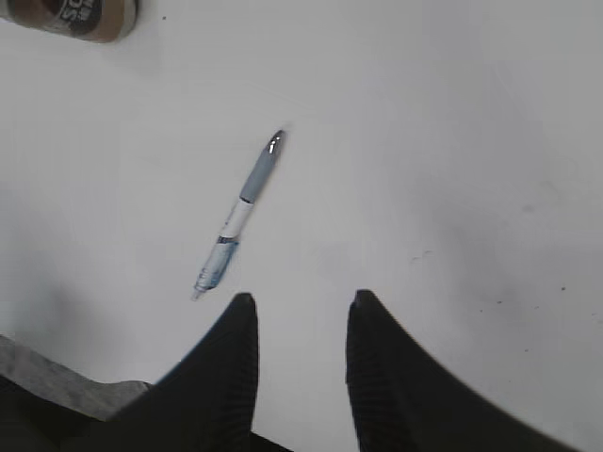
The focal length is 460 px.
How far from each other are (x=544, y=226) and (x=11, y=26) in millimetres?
425

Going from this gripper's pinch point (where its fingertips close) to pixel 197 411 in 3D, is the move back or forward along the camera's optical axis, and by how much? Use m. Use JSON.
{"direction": "back", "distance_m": 0.053}

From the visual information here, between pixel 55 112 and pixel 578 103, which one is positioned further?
pixel 55 112

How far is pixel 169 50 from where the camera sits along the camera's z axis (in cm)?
33.5

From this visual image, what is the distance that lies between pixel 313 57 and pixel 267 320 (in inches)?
7.58

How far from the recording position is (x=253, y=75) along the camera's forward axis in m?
0.317

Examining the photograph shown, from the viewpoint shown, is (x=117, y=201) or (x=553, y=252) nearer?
(x=553, y=252)

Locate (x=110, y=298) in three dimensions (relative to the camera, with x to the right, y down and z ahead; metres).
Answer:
(-0.166, 0.078, 0.399)

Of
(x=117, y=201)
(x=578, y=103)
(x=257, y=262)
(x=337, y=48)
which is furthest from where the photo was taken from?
(x=117, y=201)

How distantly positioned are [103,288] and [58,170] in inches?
4.18

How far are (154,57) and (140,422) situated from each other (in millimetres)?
320

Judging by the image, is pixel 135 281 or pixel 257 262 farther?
pixel 135 281

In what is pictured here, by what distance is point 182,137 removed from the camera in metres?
0.344

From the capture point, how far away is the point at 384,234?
0.307 meters

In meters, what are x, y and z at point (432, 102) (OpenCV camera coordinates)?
(0.079, -0.065, 0.283)

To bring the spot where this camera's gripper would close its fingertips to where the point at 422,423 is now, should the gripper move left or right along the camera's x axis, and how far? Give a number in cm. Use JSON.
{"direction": "right", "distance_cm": 1.8}

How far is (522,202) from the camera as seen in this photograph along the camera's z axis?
27.6cm

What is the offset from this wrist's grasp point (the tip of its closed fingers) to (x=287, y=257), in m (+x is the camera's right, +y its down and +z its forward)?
(-0.010, 0.010, 0.213)

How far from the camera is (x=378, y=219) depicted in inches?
12.07

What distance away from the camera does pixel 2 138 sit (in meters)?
0.406

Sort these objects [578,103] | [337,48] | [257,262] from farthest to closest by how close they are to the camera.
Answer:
[257,262], [337,48], [578,103]

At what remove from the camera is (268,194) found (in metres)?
0.329

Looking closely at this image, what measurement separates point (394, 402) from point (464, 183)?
233 millimetres

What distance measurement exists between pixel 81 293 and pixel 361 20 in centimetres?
32.4

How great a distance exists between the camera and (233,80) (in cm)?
32.2

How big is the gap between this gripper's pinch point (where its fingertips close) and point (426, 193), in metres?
0.193

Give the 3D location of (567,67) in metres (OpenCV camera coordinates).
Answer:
(0.146, -0.078, 0.257)
